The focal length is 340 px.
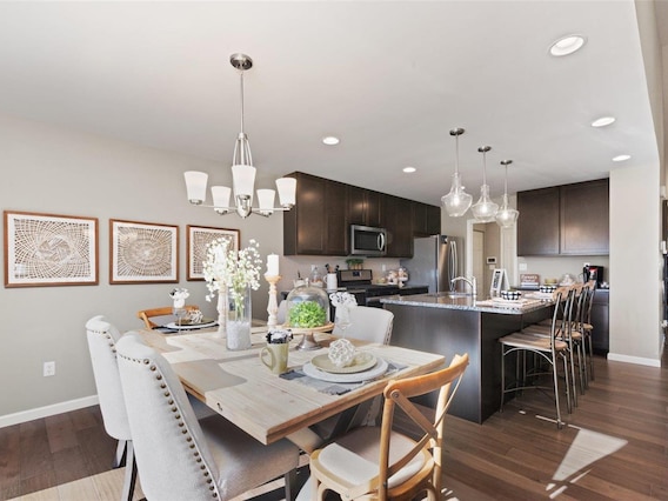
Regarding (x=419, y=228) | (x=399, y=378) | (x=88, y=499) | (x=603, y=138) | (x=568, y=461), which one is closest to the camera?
(x=399, y=378)

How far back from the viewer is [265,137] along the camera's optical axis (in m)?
3.06

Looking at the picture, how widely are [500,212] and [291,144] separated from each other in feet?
8.07

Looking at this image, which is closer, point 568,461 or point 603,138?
point 568,461

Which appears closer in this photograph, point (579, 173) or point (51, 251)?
point (51, 251)

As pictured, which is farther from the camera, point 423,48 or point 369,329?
point 369,329

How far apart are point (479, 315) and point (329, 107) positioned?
1.94m

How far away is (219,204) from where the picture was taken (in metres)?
2.35

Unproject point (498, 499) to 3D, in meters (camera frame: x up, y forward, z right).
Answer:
(-1.29, 1.79, 0.85)

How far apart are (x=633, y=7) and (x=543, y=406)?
282 cm

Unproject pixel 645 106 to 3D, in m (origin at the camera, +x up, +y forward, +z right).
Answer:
(1.05, 2.54, 2.26)

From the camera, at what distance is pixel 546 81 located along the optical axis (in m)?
2.17

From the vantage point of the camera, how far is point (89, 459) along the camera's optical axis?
2154 millimetres

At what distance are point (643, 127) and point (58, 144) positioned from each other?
4928 millimetres

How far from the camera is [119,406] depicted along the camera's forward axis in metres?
1.64

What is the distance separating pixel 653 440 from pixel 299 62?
11.0 feet

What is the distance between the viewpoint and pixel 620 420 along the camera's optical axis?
266 centimetres

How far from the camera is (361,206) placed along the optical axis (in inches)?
200

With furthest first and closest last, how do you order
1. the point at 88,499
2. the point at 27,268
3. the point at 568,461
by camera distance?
1. the point at 27,268
2. the point at 568,461
3. the point at 88,499

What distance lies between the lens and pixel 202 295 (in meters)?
3.65

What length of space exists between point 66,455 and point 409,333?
8.74ft

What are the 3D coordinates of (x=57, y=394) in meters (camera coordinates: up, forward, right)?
(-1.20, 2.81, -2.31)

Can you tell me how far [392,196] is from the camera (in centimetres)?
565
